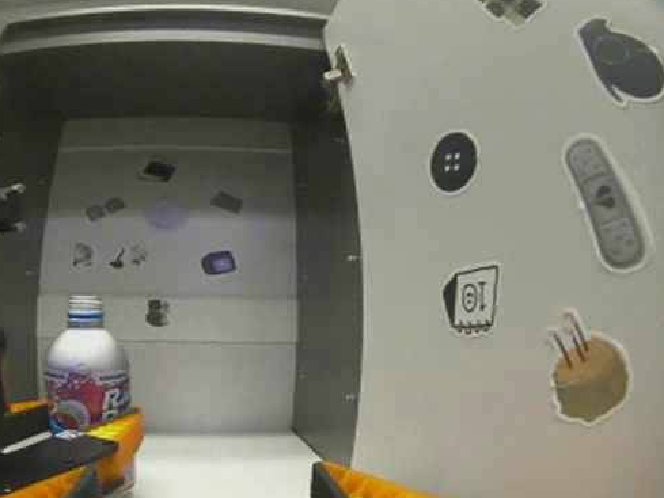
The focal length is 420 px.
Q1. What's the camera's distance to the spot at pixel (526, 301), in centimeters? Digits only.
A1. 18.8

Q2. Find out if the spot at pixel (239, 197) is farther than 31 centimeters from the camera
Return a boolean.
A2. true

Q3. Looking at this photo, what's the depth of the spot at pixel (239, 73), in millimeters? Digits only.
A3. 495

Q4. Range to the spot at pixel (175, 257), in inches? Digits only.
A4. 23.3

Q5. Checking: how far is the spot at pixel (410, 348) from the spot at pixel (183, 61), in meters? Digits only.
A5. 0.444

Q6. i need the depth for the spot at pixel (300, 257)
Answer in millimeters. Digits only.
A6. 634

